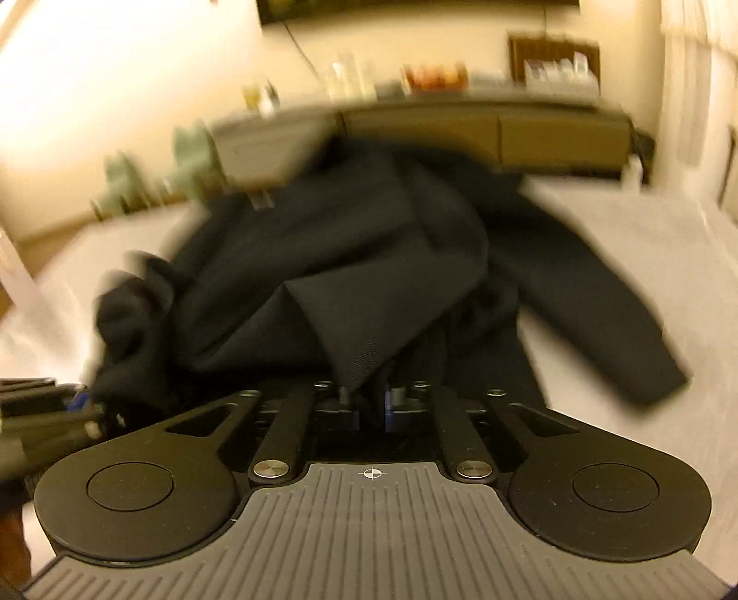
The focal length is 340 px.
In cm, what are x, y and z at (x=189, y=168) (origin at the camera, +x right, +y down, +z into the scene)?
(-103.7, -72.0, 159.2)

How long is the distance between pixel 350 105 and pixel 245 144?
506mm

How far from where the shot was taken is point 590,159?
104.4 centimetres

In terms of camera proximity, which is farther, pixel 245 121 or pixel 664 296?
pixel 245 121

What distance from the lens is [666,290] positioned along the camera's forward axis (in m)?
0.212

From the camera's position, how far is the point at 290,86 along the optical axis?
4.559 feet

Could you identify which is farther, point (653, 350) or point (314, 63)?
point (314, 63)

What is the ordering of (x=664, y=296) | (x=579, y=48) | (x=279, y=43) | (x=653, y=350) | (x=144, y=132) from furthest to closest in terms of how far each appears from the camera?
(x=144, y=132), (x=279, y=43), (x=579, y=48), (x=664, y=296), (x=653, y=350)

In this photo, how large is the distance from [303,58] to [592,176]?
1376 mm

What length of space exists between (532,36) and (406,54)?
0.577 m

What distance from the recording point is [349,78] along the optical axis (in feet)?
3.861

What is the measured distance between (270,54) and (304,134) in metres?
0.553

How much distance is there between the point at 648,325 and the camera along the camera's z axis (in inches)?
6.46

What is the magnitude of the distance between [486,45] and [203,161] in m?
1.523

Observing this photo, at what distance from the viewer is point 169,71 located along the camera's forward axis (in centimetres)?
133.4

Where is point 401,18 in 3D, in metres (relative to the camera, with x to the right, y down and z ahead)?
(0.106, -1.217, 1.119)

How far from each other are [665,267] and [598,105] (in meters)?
1.152

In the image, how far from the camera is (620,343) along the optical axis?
0.160 meters

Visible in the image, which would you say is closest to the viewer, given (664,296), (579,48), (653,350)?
(653,350)

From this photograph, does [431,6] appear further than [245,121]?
No

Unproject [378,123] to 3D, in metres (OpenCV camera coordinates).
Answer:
(0.003, -0.661, 1.170)

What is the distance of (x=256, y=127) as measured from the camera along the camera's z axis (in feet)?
4.153

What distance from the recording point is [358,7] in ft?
3.452
